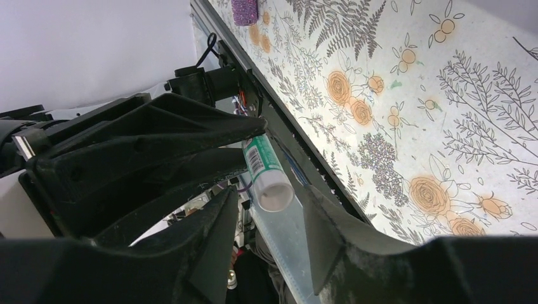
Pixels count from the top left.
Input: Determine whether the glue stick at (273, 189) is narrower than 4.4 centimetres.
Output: yes
